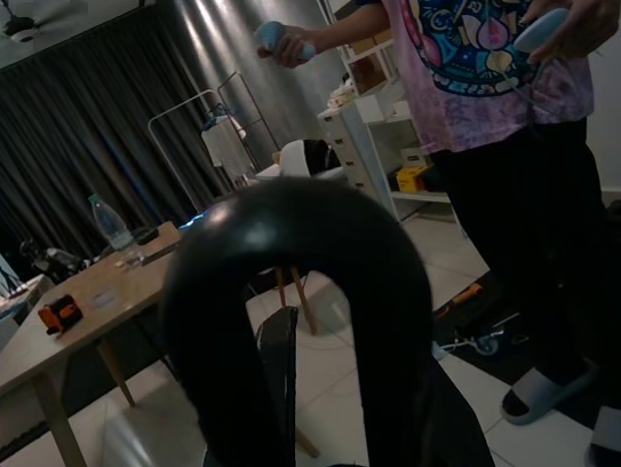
What distance separates the spot at (515, 426) from the camera? In millimetres, please. A rough figure will do. Don't use digits.
Answer: one thousand two hundred thirty-three millimetres
Depth reading at the spot at (504, 136)? In millimetres, please. A rough figure will do. Don't use digits.
Answer: eight hundred seven millimetres
Tell me the depth offset from the spot at (539, 21) to the spot at (500, 376). In millimetres, please. A rough figure will do. Don't use digits.
Answer: seven hundred eighty-four millimetres
Which is the more faraway one, the spot at (547, 258) or the spot at (361, 204)?
Answer: the spot at (547, 258)
Say the depth of the spot at (574, 13). In millimetres, please. A rough figure will do. Don't use digits.
Answer: five hundred seventy-nine millimetres
The spot at (574, 13) and the spot at (539, 21): distance? In millimetres, please. A rough figure will do. Don't use digits.
Answer: forty-two millimetres
